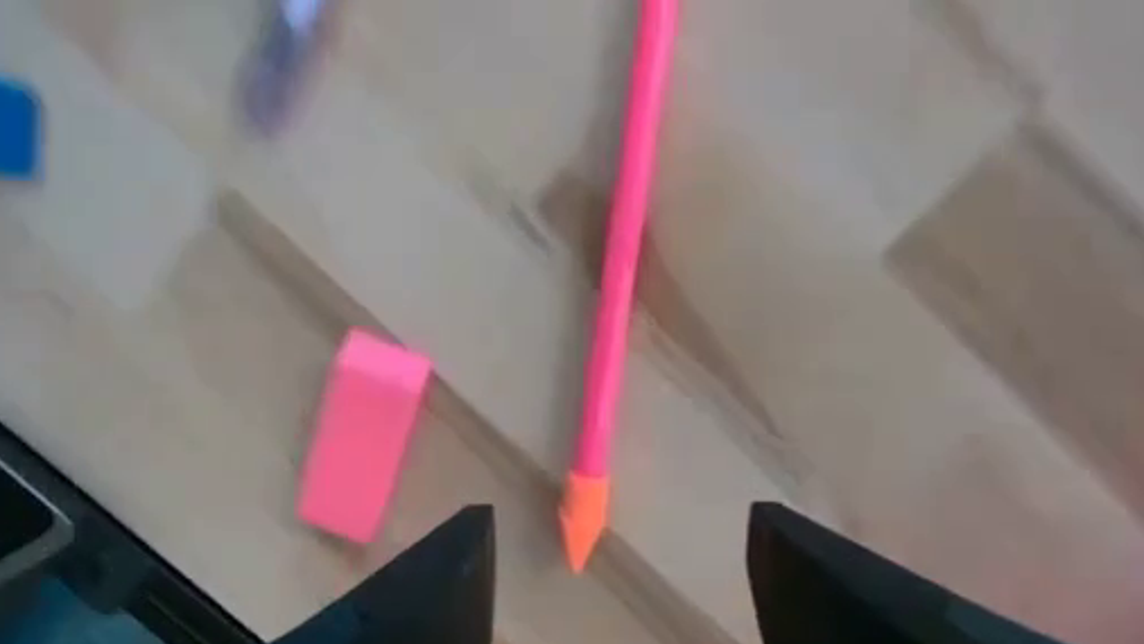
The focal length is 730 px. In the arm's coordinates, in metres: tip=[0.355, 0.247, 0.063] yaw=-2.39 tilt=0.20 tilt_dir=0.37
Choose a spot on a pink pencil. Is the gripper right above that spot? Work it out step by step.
Pink pencil: at (588, 477)
Going straight down, the gripper lands at: (659, 409)
Error right in the picture ≈ -0.015 m
Error up in the picture ≈ -0.016 m
Picture right, in the arm's axes = (cos(yaw), sin(yaw)) = (cos(-2.39), sin(-2.39)) = (-0.731, -0.683)
Picture up, in the arm's axes = (-sin(yaw), cos(yaw)) = (0.683, -0.731)
Move = error right * picture right + error up * picture up = -0.015 * (-0.731, -0.683) + (-0.016) * (0.683, -0.731) = (0.000, 0.022) m
Target = tip + move = (0.355, 0.247) + (0.000, 0.022) = (0.355, 0.269) m
Length of the move = sqrt(0.000^2 + 0.022^2) = 0.022 m
Lined up (within 0.02 m)? 0.022 >= 0.02, so no
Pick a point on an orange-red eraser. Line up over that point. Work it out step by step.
Orange-red eraser: at (378, 383)
Going straight down, the gripper lands at: (659, 409)
Error right in the picture ≈ -0.066 m
Error up in the picture ≈ 0.006 m
Picture right, in the arm's axes = (cos(yaw), sin(yaw)) = (cos(-2.39), sin(-2.39)) = (-0.731, -0.683)
Picture up, in the arm's axes = (-sin(yaw), cos(yaw)) = (0.683, -0.731)
Move = error right * picture right + error up * picture up = -0.066 * (-0.731, -0.683) + 0.006 * (0.683, -0.731) = (0.052, 0.041) m
Target = tip + move = (0.355, 0.247) + (0.052, 0.041) = (0.407, 0.288) m
Length of the move = sqrt(0.052^2 + 0.041^2) = 0.066 m
Lined up before the move (within 0.02 m)? 0.066 >= 0.02, so no
